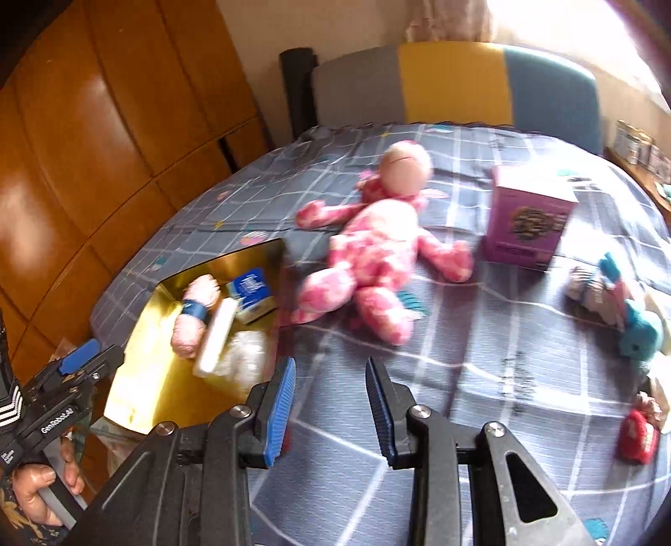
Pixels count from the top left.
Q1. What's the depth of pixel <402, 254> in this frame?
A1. 25.8 centimeters

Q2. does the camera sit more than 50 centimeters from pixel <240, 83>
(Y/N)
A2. Y

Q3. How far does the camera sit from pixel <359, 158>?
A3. 61.0 centimeters

